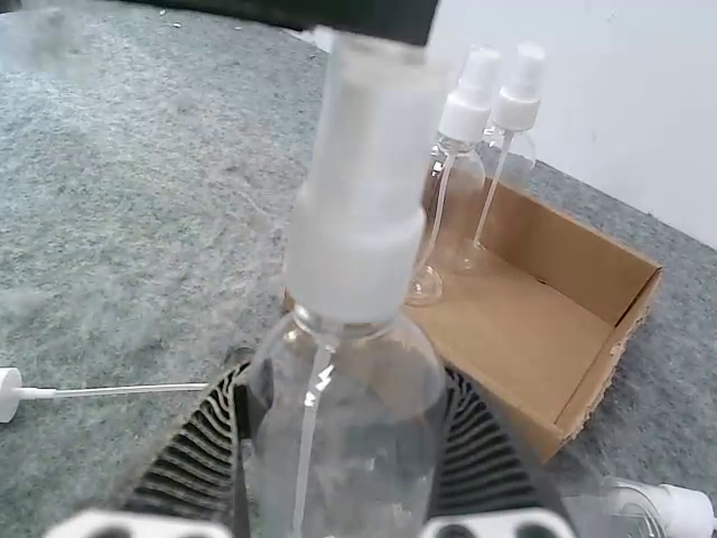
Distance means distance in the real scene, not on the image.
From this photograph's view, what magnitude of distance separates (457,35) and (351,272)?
1.617 ft

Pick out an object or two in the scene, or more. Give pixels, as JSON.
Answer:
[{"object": "clear bottle", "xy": [342, 393]}]

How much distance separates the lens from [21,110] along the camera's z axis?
17.02 inches

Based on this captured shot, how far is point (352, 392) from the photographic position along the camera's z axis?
0.10 meters

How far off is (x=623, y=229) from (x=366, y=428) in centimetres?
42.0

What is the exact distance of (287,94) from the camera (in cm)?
50.8

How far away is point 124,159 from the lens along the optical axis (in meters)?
0.40

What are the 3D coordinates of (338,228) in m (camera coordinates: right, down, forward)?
(-0.002, -0.006, 0.082)

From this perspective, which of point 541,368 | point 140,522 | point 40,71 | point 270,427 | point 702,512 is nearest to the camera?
point 140,522

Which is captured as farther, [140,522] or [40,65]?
[40,65]

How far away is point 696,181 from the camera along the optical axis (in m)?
0.42

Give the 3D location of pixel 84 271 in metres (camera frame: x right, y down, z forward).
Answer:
(-0.167, 0.003, 0.317)

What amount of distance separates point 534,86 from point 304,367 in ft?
0.86

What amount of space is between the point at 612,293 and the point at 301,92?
13.56 inches

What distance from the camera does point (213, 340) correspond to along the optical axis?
11.63 inches

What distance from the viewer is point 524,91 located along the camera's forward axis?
296 mm

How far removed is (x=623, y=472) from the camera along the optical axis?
10.84 inches
